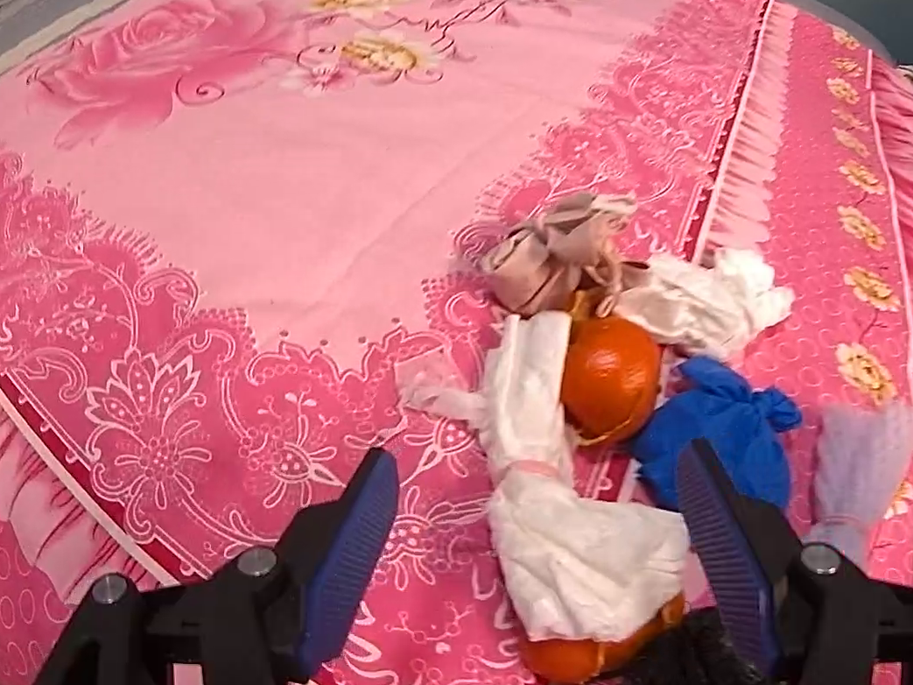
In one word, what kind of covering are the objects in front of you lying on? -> Cloth
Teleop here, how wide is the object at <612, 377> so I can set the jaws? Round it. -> ~4 cm
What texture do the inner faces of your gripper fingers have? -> They are covered in fine parallel ridges.
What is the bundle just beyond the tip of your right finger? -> It is a crumpled bright blue wad that looks tied at one end.
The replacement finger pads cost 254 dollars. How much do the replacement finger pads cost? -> 254 dollars
